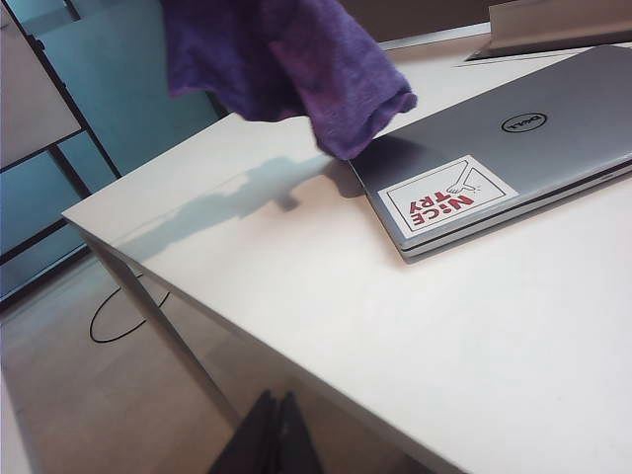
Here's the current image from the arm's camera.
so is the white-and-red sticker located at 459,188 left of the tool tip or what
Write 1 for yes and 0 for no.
0
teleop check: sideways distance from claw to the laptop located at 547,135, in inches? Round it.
8 inches right
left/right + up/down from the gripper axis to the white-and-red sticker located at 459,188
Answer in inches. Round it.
5 inches right / 3 inches down
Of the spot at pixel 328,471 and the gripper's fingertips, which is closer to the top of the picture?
the gripper's fingertips
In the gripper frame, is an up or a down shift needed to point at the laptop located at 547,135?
down
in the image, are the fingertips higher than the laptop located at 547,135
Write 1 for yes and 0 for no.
0
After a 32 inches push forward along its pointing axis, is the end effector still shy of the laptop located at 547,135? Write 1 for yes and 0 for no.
0
